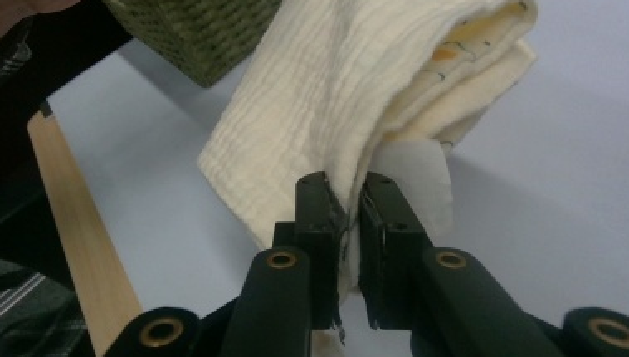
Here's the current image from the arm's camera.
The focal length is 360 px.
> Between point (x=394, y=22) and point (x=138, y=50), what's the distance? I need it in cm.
42.6
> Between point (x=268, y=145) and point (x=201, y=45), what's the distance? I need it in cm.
22.3
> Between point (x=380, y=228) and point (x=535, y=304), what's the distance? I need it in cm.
14.4
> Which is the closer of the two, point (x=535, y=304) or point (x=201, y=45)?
point (x=535, y=304)
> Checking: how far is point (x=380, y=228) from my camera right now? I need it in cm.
8.0
